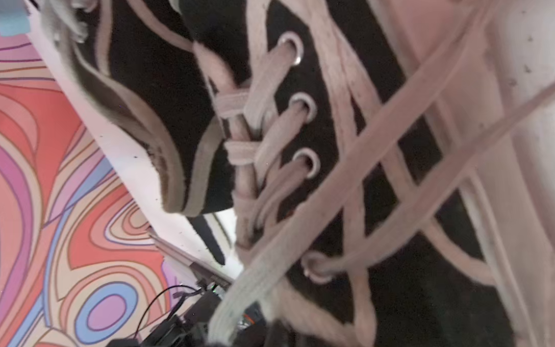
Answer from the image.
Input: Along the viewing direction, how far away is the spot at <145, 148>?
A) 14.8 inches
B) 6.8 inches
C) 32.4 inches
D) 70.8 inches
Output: B) 6.8 inches
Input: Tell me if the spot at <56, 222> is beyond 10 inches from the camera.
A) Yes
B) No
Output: A) Yes
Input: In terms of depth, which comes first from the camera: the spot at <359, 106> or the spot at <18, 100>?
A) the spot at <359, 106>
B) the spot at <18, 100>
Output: A) the spot at <359, 106>
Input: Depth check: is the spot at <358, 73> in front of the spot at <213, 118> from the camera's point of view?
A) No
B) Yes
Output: B) Yes
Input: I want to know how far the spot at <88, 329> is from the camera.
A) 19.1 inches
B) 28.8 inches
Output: B) 28.8 inches
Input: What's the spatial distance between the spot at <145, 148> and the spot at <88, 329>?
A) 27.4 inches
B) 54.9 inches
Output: A) 27.4 inches
